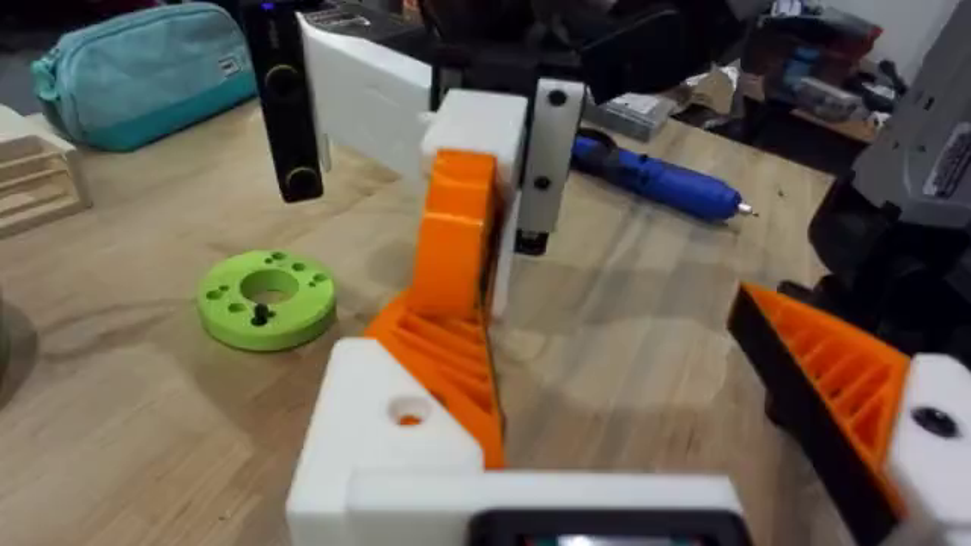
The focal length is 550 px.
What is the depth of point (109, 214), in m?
0.43
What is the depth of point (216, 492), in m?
0.28
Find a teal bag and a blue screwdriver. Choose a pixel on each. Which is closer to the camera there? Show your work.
Teal bag: pixel (143, 73), depth: about 51.2 cm
Blue screwdriver: pixel (692, 191), depth: about 60.7 cm
Compare the depths: 51.2 < 60.7
Closer to the camera: teal bag
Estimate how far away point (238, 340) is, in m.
0.35
